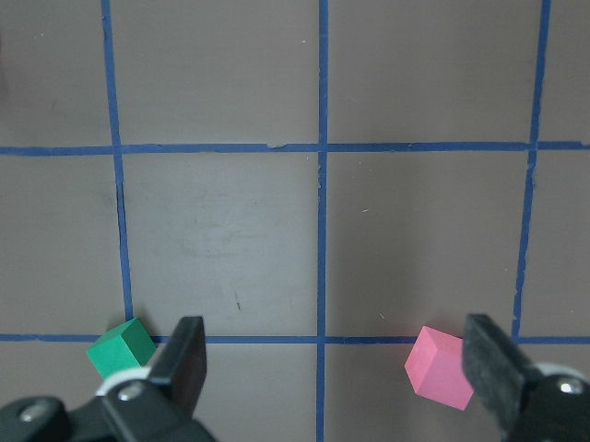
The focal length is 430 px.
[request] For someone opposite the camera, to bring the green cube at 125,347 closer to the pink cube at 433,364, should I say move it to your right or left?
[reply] left
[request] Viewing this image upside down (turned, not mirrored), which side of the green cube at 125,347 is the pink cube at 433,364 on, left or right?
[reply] left
